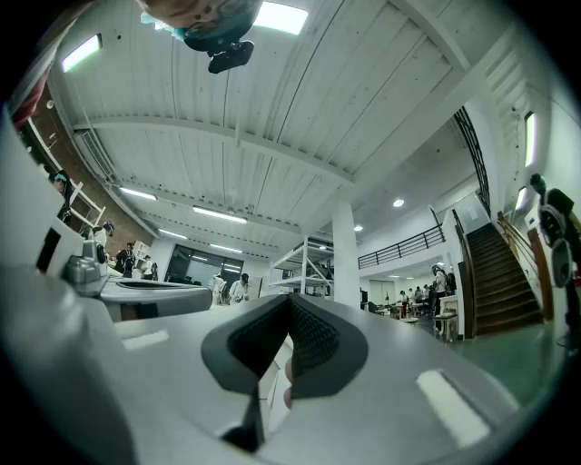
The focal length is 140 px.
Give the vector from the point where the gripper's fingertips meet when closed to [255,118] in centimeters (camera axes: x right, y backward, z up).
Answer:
(-42.2, -125.7, 137.6)

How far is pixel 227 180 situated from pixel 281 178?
104.2 centimetres

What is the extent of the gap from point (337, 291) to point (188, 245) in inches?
253.44

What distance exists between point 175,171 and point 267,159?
1.974 m

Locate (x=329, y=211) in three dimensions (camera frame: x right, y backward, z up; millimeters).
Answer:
(722, -2483, 321)

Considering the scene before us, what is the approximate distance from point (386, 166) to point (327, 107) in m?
1.001

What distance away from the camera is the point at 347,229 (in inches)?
76.19

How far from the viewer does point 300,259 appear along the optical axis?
2464 mm

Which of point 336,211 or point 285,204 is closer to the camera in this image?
point 336,211

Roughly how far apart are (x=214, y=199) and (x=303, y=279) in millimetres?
2628

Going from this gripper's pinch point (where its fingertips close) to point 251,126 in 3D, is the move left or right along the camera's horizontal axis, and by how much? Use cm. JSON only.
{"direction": "left", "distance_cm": 49.7}

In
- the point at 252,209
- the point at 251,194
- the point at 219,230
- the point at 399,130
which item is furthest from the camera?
the point at 219,230

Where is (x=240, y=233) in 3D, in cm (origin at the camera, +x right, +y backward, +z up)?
(-171.9, -444.7, -18.5)

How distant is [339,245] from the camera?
1.880 metres

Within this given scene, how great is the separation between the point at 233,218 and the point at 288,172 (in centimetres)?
153.6

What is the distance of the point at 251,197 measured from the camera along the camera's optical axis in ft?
8.992

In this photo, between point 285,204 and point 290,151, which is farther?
point 285,204

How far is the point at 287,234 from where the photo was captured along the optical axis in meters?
4.141

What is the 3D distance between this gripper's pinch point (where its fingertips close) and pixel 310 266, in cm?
194.6

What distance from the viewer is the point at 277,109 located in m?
1.263

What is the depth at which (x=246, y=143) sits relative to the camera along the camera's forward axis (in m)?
1.467

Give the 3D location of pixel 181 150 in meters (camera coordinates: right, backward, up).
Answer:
(-1.841, -1.741, 1.307)

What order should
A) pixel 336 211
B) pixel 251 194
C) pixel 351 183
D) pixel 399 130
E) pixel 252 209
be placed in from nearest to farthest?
pixel 399 130 < pixel 351 183 < pixel 336 211 < pixel 251 194 < pixel 252 209

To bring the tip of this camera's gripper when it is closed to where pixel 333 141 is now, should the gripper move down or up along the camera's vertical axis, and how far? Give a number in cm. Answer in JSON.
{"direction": "up", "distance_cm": 116.4}

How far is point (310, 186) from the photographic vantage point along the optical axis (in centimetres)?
232.8

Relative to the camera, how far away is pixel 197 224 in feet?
13.920

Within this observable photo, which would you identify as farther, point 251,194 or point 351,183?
point 251,194
